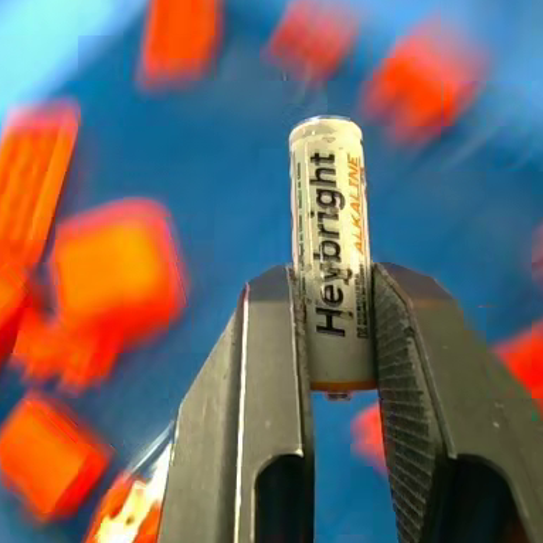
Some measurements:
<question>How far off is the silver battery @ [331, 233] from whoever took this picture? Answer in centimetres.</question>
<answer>9.7 cm</answer>
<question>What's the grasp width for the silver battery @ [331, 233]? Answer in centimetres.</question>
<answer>1.3 cm</answer>
